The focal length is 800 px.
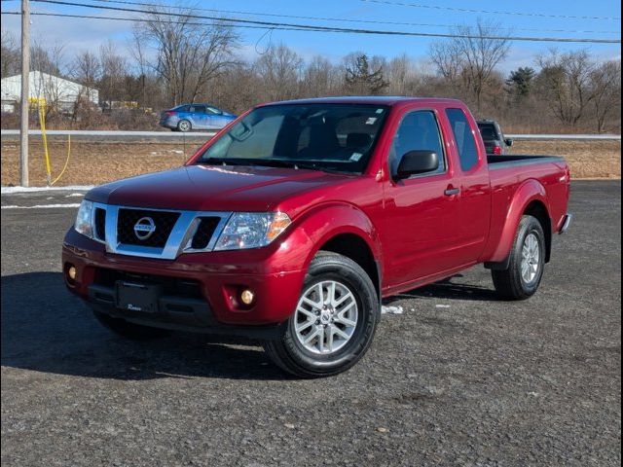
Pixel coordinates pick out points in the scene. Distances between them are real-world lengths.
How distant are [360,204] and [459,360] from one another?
122 cm

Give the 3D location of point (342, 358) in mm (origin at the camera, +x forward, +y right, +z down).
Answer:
(4828, 186, 758)

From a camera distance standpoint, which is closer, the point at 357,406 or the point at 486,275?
the point at 357,406

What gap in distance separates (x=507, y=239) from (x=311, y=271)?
2.72 meters

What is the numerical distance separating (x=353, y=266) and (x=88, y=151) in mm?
20515

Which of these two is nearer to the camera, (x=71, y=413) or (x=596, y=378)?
(x=71, y=413)

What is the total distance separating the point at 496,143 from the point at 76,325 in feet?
43.1

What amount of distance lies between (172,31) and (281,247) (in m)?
28.9

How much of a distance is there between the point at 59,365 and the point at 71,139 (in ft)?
73.8

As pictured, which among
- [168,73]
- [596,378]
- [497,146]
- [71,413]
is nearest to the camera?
[71,413]

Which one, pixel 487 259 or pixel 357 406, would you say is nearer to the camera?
pixel 357 406

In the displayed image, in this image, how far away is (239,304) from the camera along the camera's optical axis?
442cm

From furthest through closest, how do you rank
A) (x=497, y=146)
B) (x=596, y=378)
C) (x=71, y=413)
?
(x=497, y=146) → (x=596, y=378) → (x=71, y=413)

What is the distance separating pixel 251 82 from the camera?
101 feet

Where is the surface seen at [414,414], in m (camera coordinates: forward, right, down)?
(4.21, 0.54, 0.96)

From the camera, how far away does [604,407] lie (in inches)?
175

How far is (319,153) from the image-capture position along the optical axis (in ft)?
18.4

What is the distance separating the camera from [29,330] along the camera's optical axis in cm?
561

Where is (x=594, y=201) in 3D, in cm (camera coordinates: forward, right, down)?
(1706, 605, -68)

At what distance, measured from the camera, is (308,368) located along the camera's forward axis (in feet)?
15.3

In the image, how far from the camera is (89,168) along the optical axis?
22.0 meters

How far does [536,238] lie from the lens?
7.32 meters

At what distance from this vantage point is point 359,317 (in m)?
4.95
